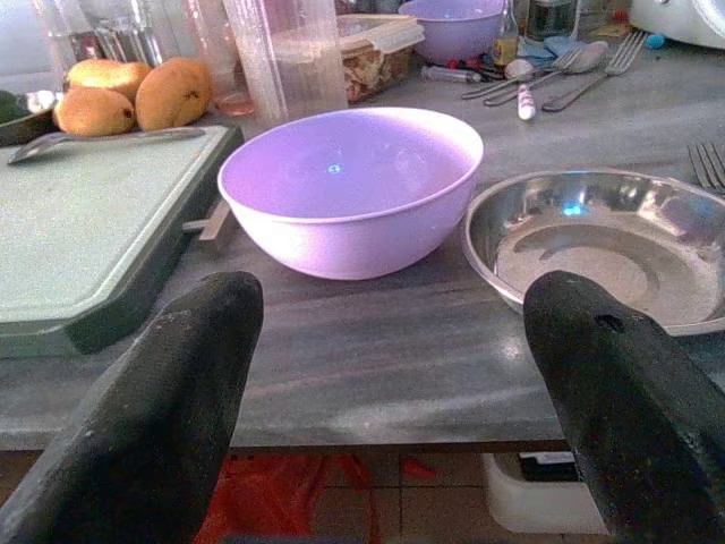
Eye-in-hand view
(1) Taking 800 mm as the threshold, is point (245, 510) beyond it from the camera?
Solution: no
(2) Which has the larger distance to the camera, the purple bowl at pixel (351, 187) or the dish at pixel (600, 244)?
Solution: the purple bowl
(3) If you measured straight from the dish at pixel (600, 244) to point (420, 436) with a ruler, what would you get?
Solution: 148 mm
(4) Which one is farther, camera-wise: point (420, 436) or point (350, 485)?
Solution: point (350, 485)
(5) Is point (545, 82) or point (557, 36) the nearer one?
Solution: point (545, 82)
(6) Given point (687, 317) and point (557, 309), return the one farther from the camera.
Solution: point (687, 317)
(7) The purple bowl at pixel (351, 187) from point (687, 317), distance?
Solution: 193 mm
